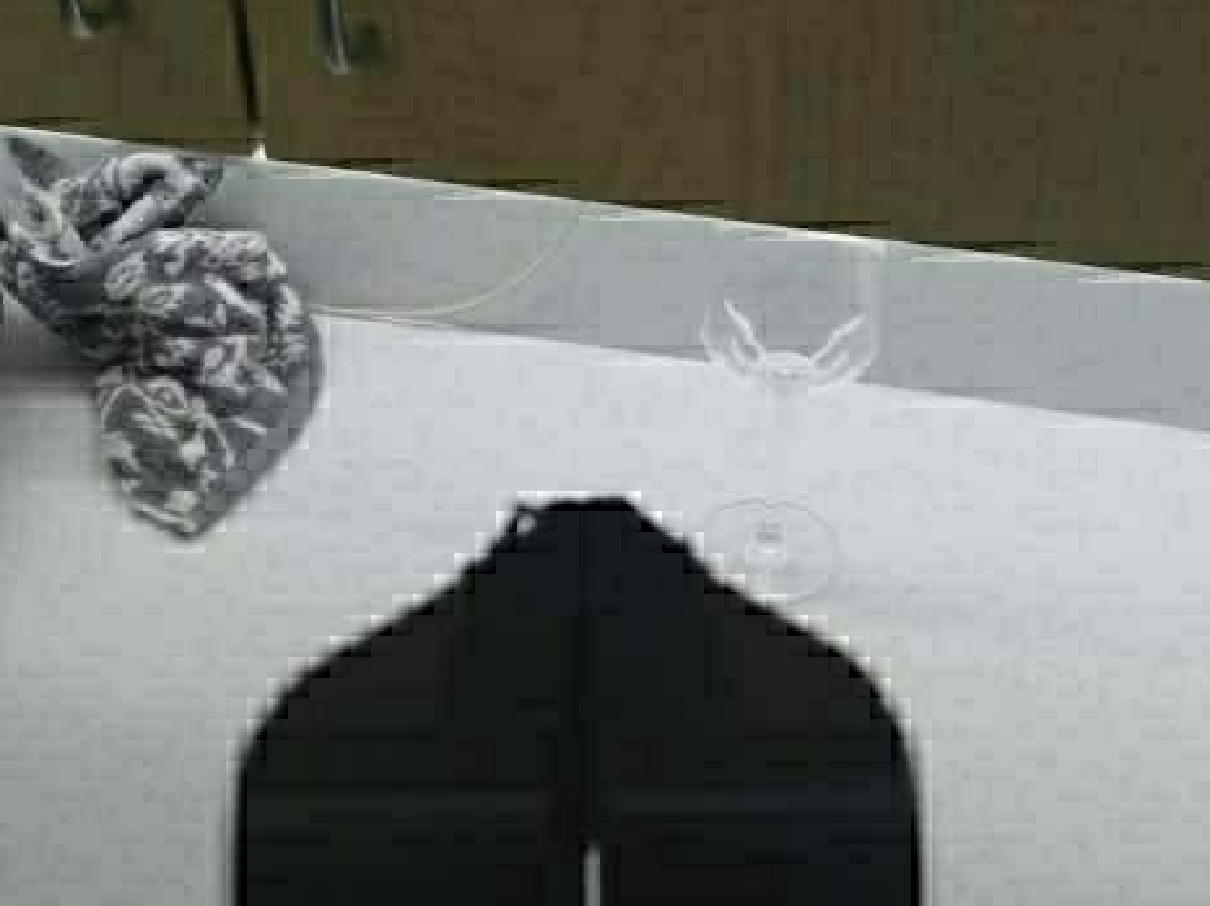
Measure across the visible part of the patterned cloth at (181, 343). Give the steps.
Physical size: about 17.5 cm
Opposite edges: (66, 167), (263, 469)
Apparent size = sqrt((263 - 66)^2 + (469 - 167)^2) = 361 px
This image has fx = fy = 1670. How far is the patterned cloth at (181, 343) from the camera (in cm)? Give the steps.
Depth = focal length * physical size / apparent size = 1670 * 17.5 / 361 = 81.0 cm
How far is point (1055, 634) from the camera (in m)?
0.764
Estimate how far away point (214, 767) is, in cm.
68.9
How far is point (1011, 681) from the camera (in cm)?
74.4
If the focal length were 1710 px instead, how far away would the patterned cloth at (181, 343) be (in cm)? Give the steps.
Depth = focal length * physical size / apparent size = 1710 * 17.5 / 361 = 82.9 cm
